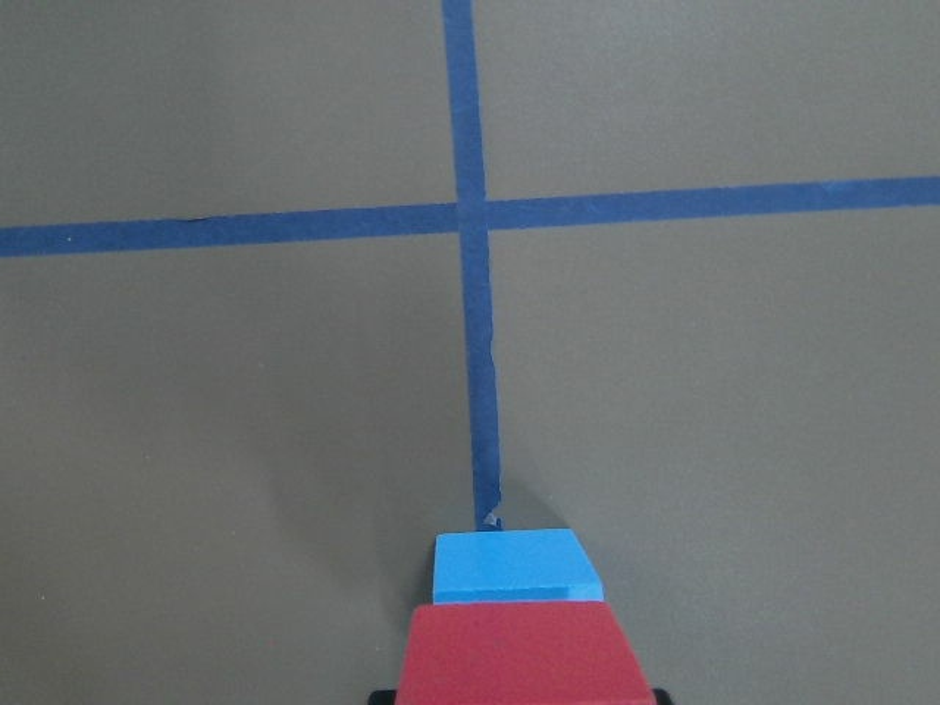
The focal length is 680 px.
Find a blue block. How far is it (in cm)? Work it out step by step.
Location: (514, 564)
Opposite edges: (433, 567), (592, 565)
Span in pixels = sqrt((592 - 433)**2 + (567 - 565)**2) = 159 px
Actual span ~ 4.8 cm
Distance = focal length * actual span / span in pixels = 680 * 4.8 / 159 = 20.5 cm
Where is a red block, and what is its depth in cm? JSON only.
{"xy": [528, 652], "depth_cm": 14.5}
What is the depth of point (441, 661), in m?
0.14
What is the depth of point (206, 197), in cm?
23.1
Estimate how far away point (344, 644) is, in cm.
24.2
